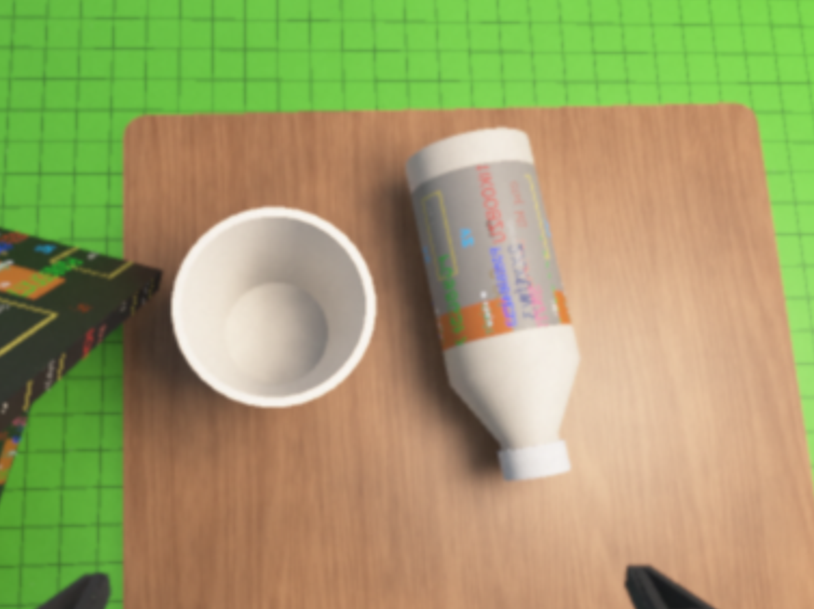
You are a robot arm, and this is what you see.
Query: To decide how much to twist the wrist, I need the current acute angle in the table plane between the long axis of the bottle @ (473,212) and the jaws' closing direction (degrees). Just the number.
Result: 80
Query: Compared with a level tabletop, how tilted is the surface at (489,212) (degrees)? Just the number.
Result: 8
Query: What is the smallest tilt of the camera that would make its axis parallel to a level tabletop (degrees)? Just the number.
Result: 77
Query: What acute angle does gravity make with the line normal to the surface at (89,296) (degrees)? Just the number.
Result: 65
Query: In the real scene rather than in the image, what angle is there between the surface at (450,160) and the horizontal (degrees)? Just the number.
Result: 31
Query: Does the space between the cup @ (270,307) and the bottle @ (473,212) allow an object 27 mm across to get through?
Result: Yes
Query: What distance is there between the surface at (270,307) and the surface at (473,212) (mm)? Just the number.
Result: 111
